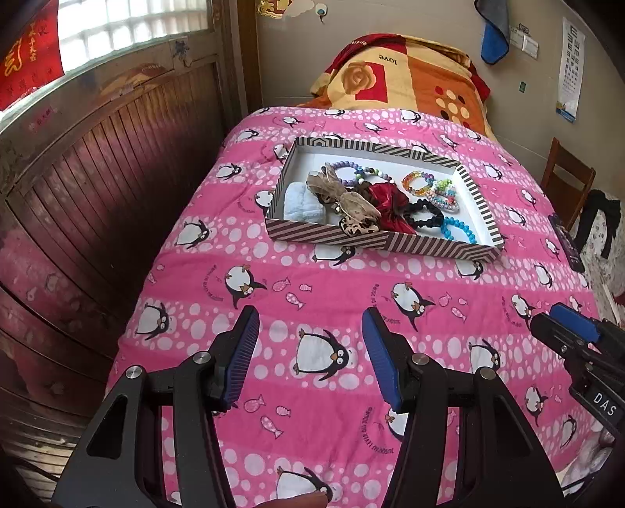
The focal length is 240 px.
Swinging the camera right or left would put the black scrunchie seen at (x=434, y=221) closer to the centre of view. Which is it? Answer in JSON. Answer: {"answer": "right"}
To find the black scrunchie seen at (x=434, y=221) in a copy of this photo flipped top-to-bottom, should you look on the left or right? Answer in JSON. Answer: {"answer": "right"}
